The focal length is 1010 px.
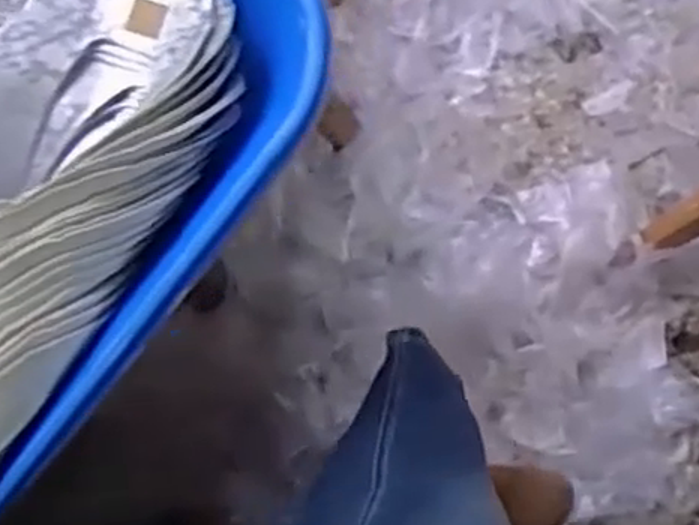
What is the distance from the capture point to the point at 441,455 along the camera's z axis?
2.965 feet

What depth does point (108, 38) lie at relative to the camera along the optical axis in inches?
32.61

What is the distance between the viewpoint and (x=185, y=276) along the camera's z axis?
0.767 meters

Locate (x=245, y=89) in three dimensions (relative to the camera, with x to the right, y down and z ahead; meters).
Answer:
(-0.081, -0.136, 0.807)

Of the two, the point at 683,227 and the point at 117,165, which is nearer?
the point at 117,165

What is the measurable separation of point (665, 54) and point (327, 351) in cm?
65.5

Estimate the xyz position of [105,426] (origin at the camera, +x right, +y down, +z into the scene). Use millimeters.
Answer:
(-294, 199, 1241)

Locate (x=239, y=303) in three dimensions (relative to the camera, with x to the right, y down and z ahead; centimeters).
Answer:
(-14.6, 5.5, 135.8)

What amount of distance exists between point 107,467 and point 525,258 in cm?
61.3

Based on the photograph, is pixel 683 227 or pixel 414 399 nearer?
pixel 414 399

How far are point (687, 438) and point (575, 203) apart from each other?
35.5cm

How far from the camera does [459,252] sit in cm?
134.4

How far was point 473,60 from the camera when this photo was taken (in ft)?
4.754

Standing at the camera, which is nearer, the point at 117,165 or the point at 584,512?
the point at 117,165

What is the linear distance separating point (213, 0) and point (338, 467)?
16.87 inches

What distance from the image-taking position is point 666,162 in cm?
143.1

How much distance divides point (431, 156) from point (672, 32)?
1.328ft

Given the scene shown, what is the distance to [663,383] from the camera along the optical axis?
1.315 metres

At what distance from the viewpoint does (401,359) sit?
109.7 cm

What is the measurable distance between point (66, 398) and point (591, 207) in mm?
858

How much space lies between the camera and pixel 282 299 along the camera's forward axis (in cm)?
129.8

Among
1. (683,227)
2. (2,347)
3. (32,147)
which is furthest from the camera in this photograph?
(683,227)

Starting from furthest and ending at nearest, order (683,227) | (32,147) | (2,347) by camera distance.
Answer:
(683,227) → (32,147) → (2,347)
